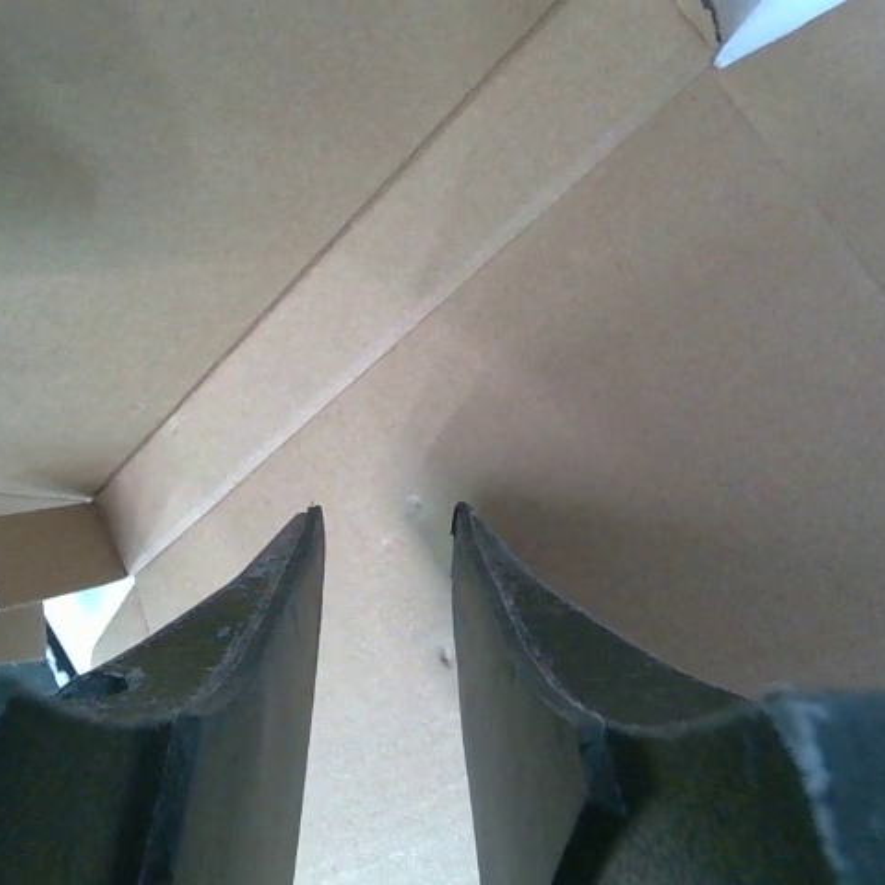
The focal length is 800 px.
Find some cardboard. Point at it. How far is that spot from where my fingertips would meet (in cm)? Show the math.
Where the fingertips would meet: at (387, 533), depth ≈ 14.9 cm
Cardboard: at (48, 557), depth ≈ 21.8 cm
Forward = object depth - fingertip depth = 21.8 - 14.9 = 6.9 cm
Right of the fingertips ≈ -9.4 cm
Down from the fingertips ≈ 1.5 cm
Total distance = √(forward² + right² + down²) = √(6.9² + (-9.4)² + 1.5²) = 11.8 cm
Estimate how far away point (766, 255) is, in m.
0.120
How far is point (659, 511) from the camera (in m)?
0.129
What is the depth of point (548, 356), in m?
0.142
